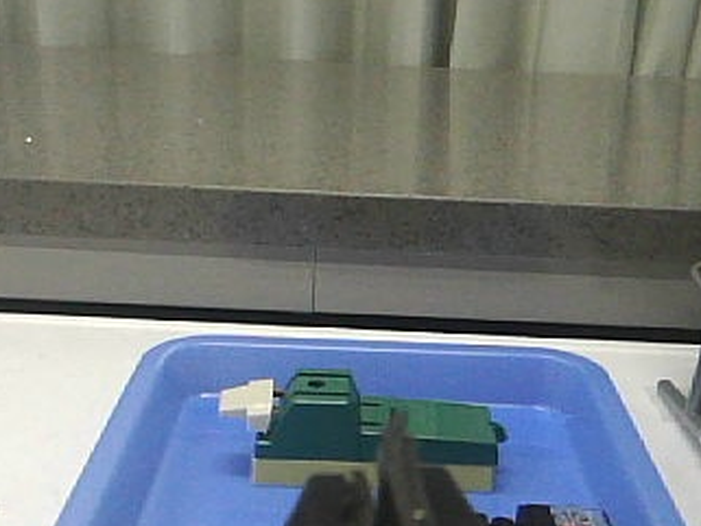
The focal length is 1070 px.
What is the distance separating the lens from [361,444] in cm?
52.5

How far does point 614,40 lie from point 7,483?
3.305 feet

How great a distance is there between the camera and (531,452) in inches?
22.52

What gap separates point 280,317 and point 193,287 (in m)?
0.064

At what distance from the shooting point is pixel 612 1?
4.293 ft

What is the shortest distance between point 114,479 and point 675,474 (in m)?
0.291

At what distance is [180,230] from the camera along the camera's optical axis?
0.730 m

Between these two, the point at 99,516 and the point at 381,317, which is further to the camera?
the point at 381,317

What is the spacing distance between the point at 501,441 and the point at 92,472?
0.203m

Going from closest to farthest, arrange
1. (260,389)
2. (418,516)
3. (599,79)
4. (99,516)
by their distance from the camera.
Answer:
1. (418,516)
2. (99,516)
3. (260,389)
4. (599,79)

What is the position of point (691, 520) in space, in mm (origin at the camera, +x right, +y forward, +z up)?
(168, 524, -127)

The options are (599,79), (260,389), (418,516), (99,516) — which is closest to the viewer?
(418,516)

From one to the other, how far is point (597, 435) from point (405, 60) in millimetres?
860

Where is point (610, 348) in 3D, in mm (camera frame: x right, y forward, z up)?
(177, 724, -58)

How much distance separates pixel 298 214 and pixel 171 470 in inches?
9.17

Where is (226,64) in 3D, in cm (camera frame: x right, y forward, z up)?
(-14.6, 127.1, 23.3)

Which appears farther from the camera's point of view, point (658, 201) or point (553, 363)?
point (658, 201)

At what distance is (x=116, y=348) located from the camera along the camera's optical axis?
0.699m

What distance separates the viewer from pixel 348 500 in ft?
0.361

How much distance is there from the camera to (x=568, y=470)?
0.555 meters

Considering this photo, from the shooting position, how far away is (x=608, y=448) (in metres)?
0.537

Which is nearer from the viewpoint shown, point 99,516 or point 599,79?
point 99,516

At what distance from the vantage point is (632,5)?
1.316 m
